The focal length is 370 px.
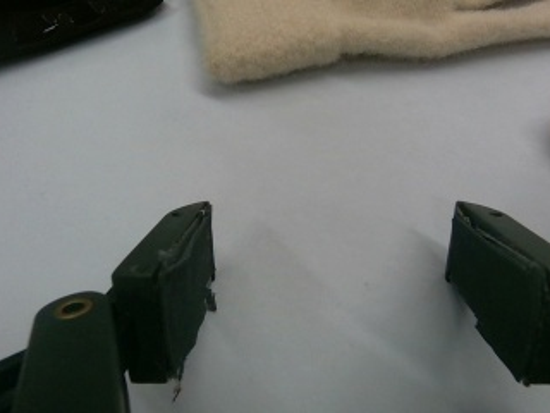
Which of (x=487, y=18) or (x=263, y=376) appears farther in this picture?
(x=487, y=18)

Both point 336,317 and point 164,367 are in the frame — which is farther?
point 336,317

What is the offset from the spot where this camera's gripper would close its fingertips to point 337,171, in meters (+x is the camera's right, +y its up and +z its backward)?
(0.005, 0.018, -0.015)

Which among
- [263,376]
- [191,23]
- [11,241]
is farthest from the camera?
[191,23]

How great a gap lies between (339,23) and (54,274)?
0.418 ft

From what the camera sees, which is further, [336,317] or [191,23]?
[191,23]

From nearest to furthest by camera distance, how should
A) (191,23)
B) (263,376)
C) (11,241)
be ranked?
(263,376)
(11,241)
(191,23)

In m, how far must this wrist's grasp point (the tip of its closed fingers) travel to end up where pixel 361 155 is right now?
0.03

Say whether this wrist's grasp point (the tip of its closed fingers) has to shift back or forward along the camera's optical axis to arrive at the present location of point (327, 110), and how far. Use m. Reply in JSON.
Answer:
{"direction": "forward", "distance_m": 0.029}

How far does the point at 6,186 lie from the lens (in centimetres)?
13.1

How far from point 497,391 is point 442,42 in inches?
4.79

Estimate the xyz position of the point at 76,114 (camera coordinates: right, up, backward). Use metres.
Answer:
(-0.075, 0.035, -0.146)

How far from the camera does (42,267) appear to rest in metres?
0.12

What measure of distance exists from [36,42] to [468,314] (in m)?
0.19

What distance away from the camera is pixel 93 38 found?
0.17m

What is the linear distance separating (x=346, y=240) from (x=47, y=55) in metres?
0.15

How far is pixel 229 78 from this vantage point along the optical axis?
5.45 inches

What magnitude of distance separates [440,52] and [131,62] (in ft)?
0.41

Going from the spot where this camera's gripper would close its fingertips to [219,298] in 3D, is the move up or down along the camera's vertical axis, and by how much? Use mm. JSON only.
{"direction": "down", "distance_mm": 20}

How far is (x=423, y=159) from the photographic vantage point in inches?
5.00

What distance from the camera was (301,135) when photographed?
0.444ft

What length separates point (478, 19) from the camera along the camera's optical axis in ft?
0.47

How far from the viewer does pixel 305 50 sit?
13.6 cm

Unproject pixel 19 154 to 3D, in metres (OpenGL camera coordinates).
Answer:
(-0.090, 0.019, -0.138)

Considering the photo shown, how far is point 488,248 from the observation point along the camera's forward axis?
0.240ft

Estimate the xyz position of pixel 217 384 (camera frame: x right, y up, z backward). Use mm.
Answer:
(-15, -46, -97)
